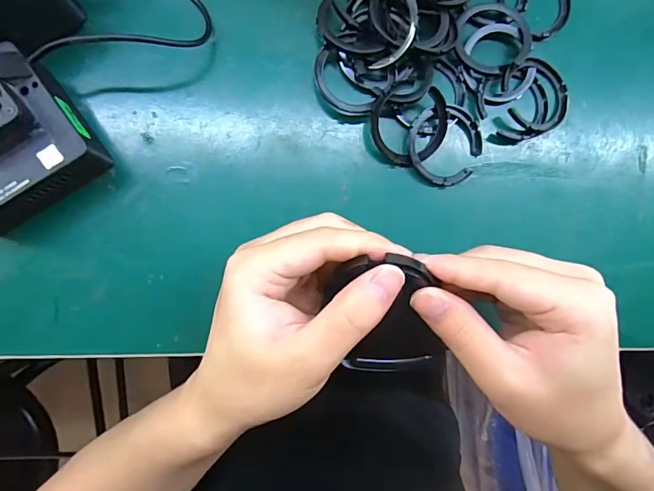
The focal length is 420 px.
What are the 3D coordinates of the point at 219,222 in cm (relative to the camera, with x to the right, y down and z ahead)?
(-6.5, -1.4, 25.8)

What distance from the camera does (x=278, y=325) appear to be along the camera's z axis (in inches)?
7.41

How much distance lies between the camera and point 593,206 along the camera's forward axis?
0.274m

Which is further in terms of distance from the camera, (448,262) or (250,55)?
(250,55)

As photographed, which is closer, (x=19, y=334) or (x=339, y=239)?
(x=339, y=239)

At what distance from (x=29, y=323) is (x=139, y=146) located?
0.387 ft

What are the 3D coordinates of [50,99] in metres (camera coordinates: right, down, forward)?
(-0.145, -0.077, 0.224)

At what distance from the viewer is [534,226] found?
0.895 feet

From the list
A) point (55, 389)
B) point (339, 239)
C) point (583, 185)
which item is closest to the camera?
point (339, 239)

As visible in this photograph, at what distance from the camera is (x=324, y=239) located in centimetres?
18.6

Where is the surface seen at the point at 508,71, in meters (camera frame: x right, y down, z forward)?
(0.118, -0.113, 0.260)

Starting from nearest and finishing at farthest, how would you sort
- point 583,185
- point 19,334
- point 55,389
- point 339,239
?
point 339,239, point 19,334, point 583,185, point 55,389

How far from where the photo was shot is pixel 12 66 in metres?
0.217

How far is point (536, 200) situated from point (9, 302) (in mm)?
327

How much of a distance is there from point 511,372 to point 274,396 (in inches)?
4.16

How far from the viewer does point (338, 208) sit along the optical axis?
262 millimetres

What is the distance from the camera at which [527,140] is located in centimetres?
26.9

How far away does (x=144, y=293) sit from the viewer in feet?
0.833

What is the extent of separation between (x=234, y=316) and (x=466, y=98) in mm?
201

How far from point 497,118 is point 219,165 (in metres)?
0.189

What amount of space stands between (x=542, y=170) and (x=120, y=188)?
27.0 centimetres

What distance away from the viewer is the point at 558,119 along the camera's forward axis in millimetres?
270
